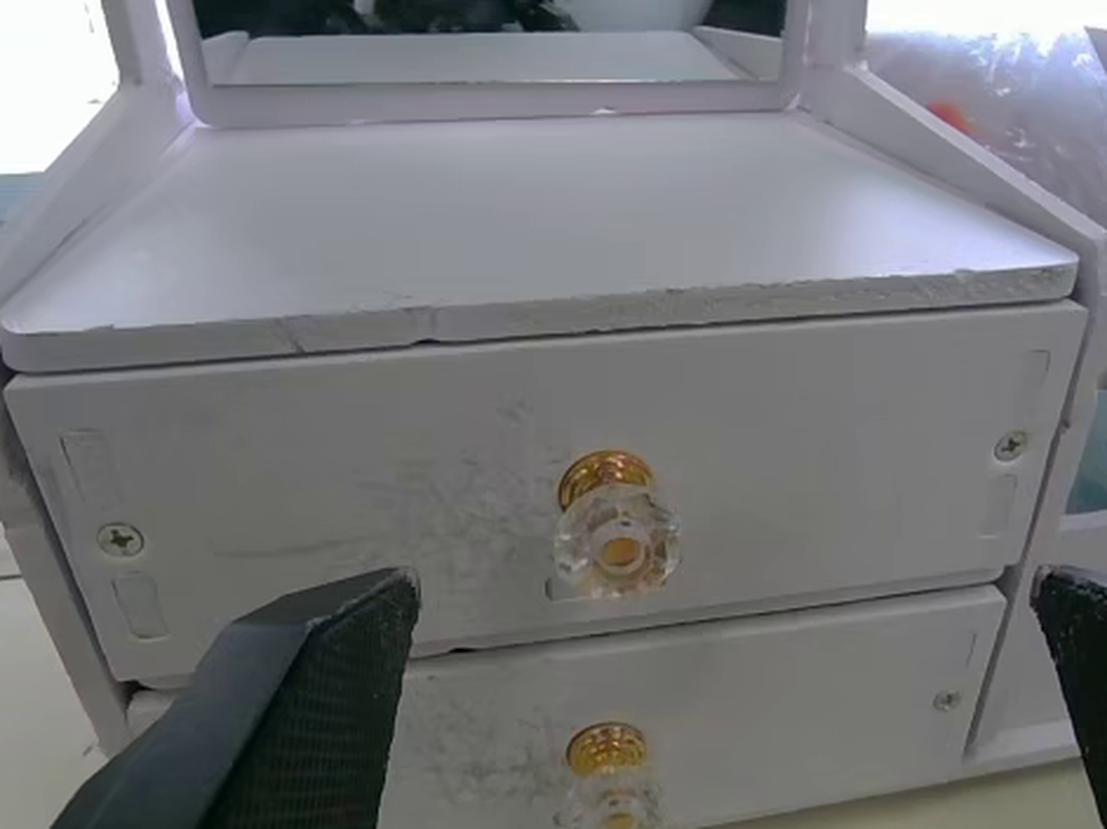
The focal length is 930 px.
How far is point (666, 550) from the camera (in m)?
0.138
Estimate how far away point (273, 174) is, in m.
0.183
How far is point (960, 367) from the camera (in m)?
0.139
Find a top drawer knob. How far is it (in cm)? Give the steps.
Location: (616, 548)
Endpoints: (616, 452), (616, 595)
Span in the image = 595 - 452 = 143 px
Real span ≈ 2.1 cm
Distance = focal length × real span / span in the image = 930 × 2.1 / 143 = 13.7 cm
